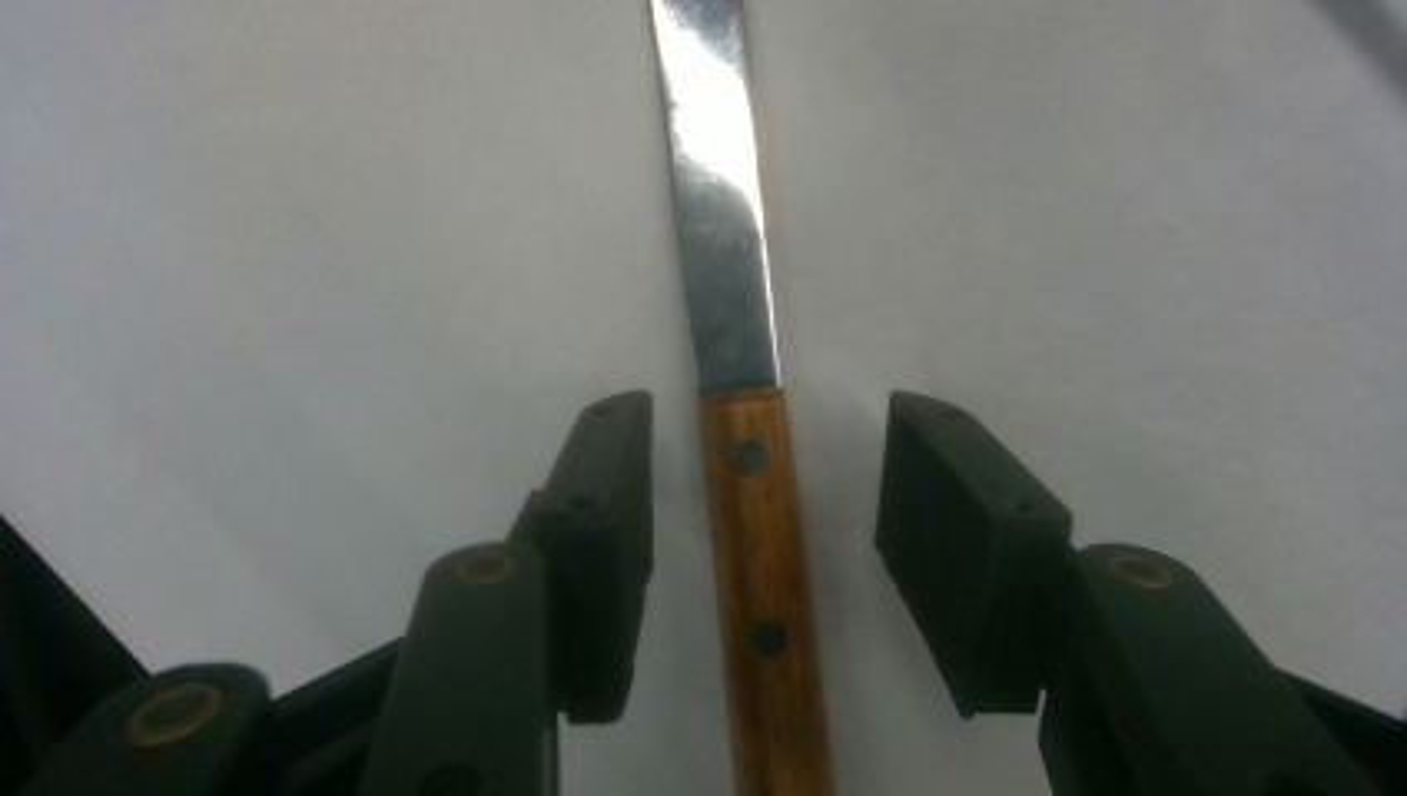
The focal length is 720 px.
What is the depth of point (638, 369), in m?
0.121
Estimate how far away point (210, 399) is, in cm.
12.4
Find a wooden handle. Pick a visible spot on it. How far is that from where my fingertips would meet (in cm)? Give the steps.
Where the fingertips would meet: at (759, 439), depth ≈ 11.2 cm
Wooden handle: at (758, 552), depth ≈ 11.2 cm
Ahead = object depth - fingertip depth = 11.2 - 11.2 = 0.0 cm
Right of the fingertips ≈ 0.0 cm
Down from the fingertips ≈ 1.7 cm
Distance = sqrt(ahead^2 + right^2 + down^2) = sqrt(0.0^2 + 0.0^2 + 1.7^2) = 1.7 cm
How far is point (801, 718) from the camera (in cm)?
11.0
